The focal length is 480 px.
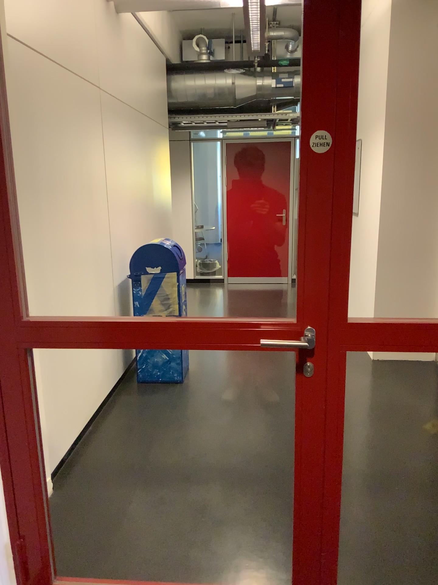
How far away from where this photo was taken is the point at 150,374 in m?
3.76

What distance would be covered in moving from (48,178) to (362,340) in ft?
5.91

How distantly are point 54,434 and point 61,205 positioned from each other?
1208 mm

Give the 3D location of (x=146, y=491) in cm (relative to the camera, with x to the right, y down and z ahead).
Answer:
(-37, 100, 243)

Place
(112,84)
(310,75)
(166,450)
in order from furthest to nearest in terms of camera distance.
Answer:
(112,84) > (166,450) > (310,75)

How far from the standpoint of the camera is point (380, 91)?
405 centimetres

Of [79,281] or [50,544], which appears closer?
[50,544]

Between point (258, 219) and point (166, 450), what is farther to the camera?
point (258, 219)

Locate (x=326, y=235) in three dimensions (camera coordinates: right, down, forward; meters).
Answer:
(0.31, -0.16, 1.40)

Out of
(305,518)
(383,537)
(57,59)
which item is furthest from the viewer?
(57,59)

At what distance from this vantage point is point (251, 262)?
3.18m

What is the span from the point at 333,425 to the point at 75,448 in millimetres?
1868

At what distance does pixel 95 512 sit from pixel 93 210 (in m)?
1.79

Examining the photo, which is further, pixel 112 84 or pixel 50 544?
pixel 112 84

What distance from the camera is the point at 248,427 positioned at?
308 cm

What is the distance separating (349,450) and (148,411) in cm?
135

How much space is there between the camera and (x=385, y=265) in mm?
4109

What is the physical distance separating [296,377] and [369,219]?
320cm

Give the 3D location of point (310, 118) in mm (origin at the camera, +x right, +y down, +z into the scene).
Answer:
(251, -477, 1348)

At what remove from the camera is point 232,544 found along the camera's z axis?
2.08 meters

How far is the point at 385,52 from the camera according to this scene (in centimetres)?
392

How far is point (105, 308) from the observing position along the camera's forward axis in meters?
3.43

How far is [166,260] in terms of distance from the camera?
11.9ft
